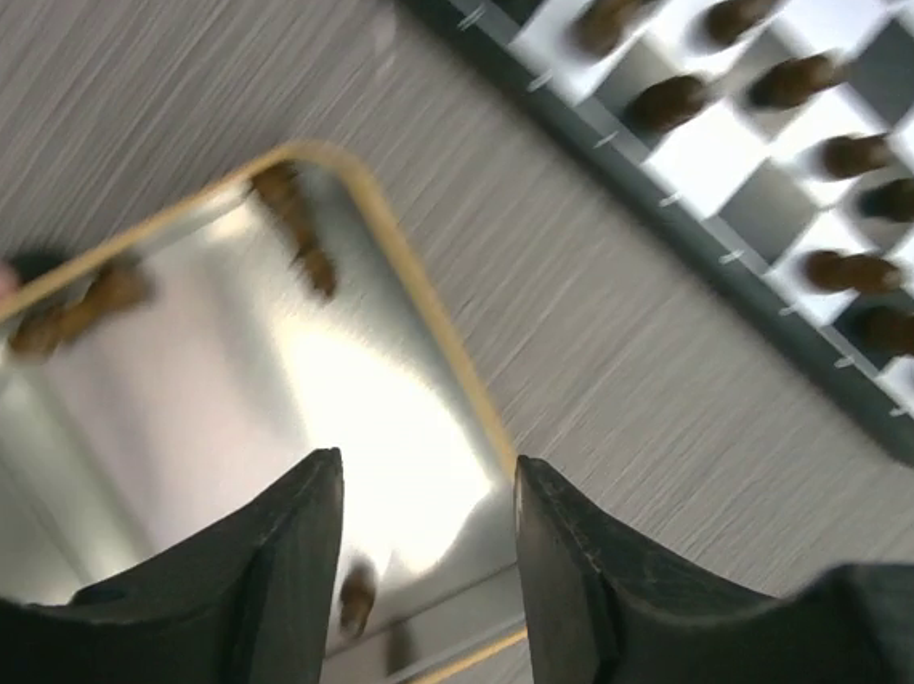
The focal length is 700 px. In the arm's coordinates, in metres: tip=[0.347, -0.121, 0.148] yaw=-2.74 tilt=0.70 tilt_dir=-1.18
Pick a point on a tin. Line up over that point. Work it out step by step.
Tin: pixel (464, 369)
Where the gripper would land: (427, 367)
Gap right in the image ≈ 0.015 m
Gap up in the image ≈ -0.001 m
Image right, in the arm's axes = (cos(yaw), sin(yaw)) = (cos(-2.74), sin(-2.74)) = (-0.920, -0.391)
Image up, in the arm's axes = (-sin(yaw), cos(yaw)) = (0.391, -0.920)
Move = gap right * image right + gap up * image up = 0.015 * (-0.920, -0.391) + (-0.001) * (0.391, -0.920) = (-0.014, -0.005) m
Target = tip + move = (0.347, -0.121) + (-0.014, -0.005) = (0.333, -0.126) m
Length of the move = sqrt((-0.014)^2 + (-0.005)^2) = 0.015 m
Already lined up (within 0.02 m)? 0.015 < 0.02, so yes
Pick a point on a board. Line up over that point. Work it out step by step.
Board: pixel (784, 335)
Where the gripper would land: (427, 367)
Gap right in the image ≈ 0.138 m
Gap up in the image ≈ 0.013 m
Image right, in the arm's axes = (cos(yaw), sin(yaw)) = (cos(-2.74), sin(-2.74)) = (-0.920, -0.391)
Image up, in the arm's axes = (-sin(yaw), cos(yaw)) = (0.391, -0.920)
Move = gap right * image right + gap up * image up = 0.138 * (-0.920, -0.391) + 0.013 * (0.391, -0.920) = (-0.122, -0.066) m
Target = tip + move = (0.347, -0.121) + (-0.122, -0.066) = (0.225, -0.187) m
Length of the move = sqrt((-0.122)^2 + (-0.066)^2) = 0.139 m
Already lined up (within 0.02 m)? 0.139 >= 0.02, so no
